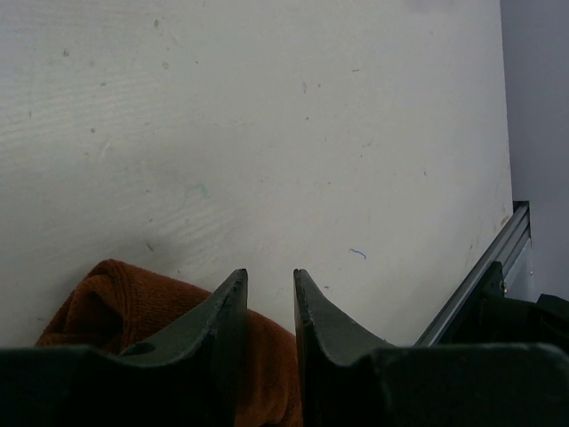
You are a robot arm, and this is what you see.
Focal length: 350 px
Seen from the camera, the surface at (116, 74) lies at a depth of 5.9 inches.
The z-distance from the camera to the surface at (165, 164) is 6.6 inches.
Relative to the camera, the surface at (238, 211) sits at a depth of 7.8 inches.
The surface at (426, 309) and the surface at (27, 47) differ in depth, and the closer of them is the surface at (27, 47).
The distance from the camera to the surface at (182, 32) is 6.7 inches.
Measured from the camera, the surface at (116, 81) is 5.9 inches away.
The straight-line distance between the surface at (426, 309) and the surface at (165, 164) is 12.5 inches.
